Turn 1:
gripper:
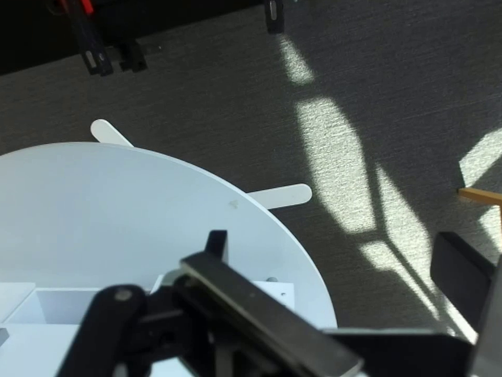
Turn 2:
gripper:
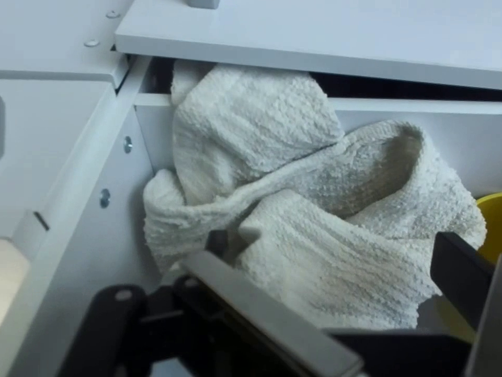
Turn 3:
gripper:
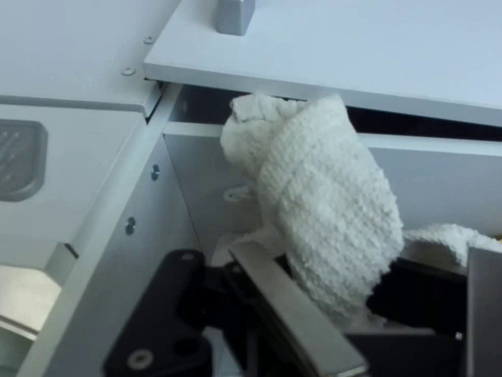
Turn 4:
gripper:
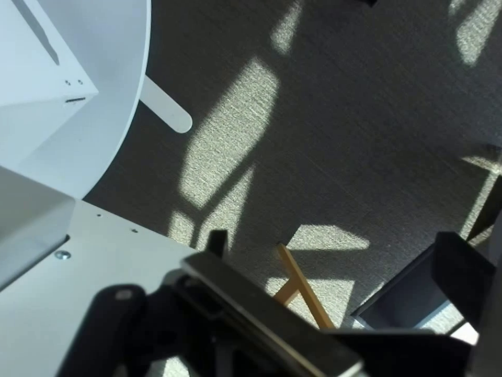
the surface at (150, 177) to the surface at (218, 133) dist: 32 centimeters
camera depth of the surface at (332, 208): 141 centimeters
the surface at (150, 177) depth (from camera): 146 centimeters
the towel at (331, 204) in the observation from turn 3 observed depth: 13 centimeters
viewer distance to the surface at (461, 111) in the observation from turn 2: 17 centimeters
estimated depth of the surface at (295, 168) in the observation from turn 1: 144 centimeters
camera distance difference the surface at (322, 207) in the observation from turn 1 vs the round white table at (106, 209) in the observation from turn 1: 75 centimeters
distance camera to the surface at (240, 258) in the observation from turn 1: 75 centimeters
